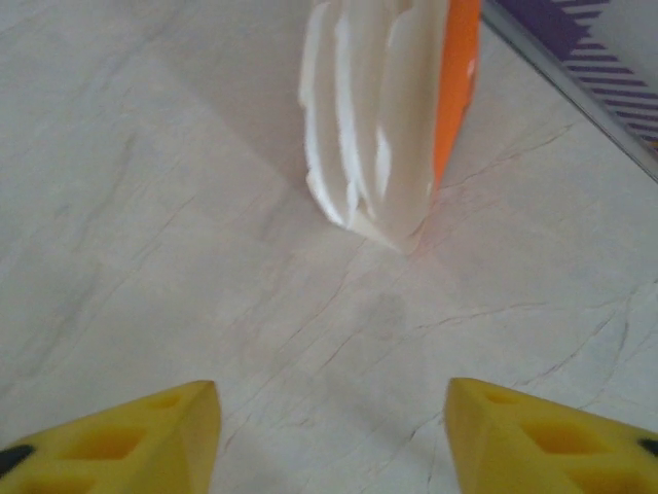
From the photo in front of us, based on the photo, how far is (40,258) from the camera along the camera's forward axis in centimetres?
28.9

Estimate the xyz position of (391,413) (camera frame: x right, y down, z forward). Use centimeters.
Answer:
(4.0, 9.9, 24.2)

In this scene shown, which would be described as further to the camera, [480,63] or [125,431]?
[480,63]

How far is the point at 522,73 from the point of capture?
264 millimetres

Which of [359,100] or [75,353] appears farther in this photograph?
[75,353]

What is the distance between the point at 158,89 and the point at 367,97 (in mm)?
192

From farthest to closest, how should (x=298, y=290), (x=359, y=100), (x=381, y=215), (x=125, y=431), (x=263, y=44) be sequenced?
1. (x=263, y=44)
2. (x=298, y=290)
3. (x=381, y=215)
4. (x=359, y=100)
5. (x=125, y=431)

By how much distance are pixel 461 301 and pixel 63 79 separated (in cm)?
33.6

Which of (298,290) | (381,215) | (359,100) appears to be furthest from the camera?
(298,290)

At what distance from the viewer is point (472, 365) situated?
24.0 cm

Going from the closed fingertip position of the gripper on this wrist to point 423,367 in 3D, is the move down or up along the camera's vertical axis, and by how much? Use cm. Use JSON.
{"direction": "down", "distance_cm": 3.7}

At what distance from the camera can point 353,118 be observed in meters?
0.188

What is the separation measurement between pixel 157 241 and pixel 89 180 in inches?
2.89

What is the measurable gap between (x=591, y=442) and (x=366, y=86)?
0.154 meters

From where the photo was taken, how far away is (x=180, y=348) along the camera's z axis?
265 millimetres

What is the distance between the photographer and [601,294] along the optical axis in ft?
0.778

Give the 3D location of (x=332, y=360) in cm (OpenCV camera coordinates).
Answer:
(0.5, 7.0, 25.1)

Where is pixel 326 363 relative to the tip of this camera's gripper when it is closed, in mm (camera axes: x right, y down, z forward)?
(0, 37, 159)

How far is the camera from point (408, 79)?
171 millimetres

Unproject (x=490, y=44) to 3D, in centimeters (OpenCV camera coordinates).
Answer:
(11.2, -13.7, 27.0)

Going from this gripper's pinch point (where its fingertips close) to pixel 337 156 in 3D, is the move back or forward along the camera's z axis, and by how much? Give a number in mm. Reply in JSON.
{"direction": "forward", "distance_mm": 120}

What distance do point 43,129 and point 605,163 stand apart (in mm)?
395

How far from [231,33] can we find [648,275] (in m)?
0.319

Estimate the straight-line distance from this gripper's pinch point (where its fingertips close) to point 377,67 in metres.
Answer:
0.138

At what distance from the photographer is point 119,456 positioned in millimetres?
73

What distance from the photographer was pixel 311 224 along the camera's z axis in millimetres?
267
